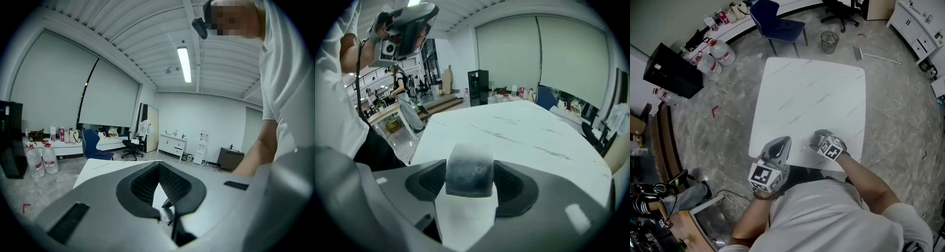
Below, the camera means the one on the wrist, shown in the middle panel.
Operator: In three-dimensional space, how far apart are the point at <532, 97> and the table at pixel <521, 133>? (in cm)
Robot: About 198.0 cm.
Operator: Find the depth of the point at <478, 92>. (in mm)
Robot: About 1979 mm.
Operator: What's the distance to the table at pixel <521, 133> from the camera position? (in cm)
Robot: About 24.5 cm.
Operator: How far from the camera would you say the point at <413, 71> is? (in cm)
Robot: About 561.5 cm.
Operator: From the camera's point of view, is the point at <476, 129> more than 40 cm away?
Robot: No.
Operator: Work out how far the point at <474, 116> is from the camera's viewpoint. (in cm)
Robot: About 37.2 cm.
